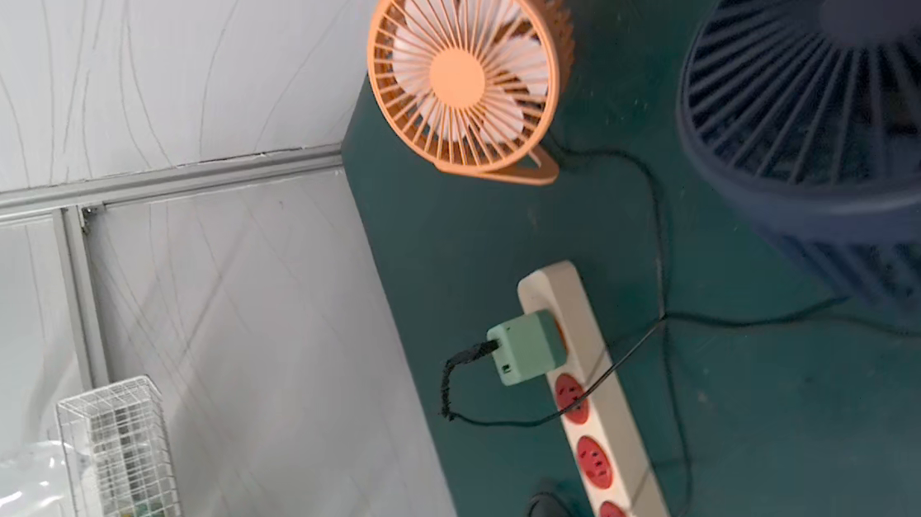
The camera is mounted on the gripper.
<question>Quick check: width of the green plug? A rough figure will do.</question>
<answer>0.05 m</answer>
